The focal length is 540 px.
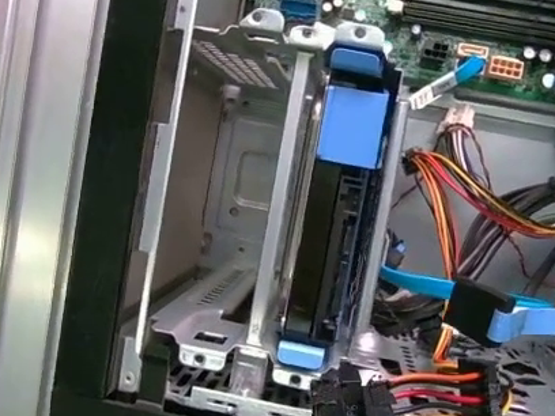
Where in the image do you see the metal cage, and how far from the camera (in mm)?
(216,210), 354 mm

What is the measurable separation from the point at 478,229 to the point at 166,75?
0.609 feet

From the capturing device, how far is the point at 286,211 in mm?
199

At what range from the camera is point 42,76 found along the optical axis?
37.0 centimetres

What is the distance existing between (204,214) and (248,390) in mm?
169

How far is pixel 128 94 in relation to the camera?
0.181 meters

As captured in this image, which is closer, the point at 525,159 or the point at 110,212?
the point at 110,212

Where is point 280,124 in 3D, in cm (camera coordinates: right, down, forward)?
(0.3, -5.4, 34.6)

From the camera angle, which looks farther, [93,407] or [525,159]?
[525,159]

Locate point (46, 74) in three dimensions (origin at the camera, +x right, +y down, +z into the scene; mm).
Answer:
(-155, -90, 369)

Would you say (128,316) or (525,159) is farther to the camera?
(525,159)

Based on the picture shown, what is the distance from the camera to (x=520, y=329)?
0.142m

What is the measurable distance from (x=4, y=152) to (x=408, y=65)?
0.276 meters

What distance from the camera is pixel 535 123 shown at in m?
0.321

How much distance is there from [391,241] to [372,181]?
0.141 m

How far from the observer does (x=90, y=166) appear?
0.184 meters

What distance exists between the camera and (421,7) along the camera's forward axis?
1.017 ft

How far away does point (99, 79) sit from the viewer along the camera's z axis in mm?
182
